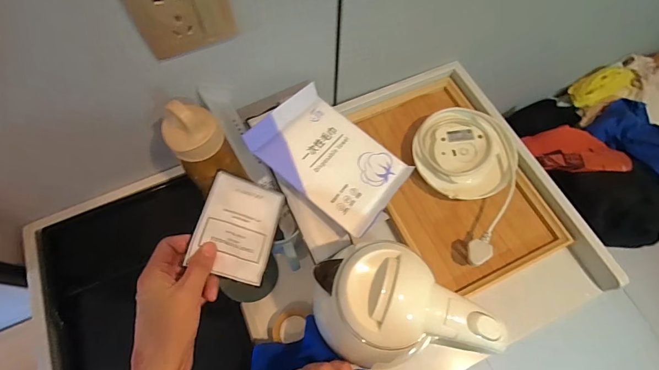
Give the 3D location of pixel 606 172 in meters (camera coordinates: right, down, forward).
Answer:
(0.602, -0.028, 0.748)

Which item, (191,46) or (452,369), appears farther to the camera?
(452,369)

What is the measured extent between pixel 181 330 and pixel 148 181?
1.046 ft

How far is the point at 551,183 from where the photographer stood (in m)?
0.51

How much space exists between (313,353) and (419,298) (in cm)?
15.5

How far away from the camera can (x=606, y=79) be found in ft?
3.08

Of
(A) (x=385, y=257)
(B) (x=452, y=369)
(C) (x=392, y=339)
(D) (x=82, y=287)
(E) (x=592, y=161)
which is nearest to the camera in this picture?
(C) (x=392, y=339)

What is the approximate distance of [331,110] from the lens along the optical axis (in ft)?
1.59

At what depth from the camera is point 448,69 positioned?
1.988ft

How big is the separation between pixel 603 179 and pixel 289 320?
75.8 centimetres

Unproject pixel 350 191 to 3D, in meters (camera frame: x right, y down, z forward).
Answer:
(0.026, 0.008, 0.439)

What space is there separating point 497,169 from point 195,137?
429 millimetres

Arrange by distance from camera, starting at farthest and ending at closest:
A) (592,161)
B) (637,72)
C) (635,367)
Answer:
1. (635,367)
2. (637,72)
3. (592,161)

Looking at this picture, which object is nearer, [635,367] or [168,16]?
[168,16]

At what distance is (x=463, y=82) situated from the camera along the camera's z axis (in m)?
0.60

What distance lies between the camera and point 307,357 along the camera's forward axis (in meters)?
0.39

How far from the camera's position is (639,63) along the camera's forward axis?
39.61 inches

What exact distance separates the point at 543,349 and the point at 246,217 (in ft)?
6.06

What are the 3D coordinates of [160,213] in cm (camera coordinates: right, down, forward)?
(-25.2, 4.3, 51.4)

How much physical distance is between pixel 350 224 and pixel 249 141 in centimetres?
16.3

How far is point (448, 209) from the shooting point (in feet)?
1.74

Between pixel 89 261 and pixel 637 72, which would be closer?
pixel 89 261

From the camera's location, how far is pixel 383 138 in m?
0.59
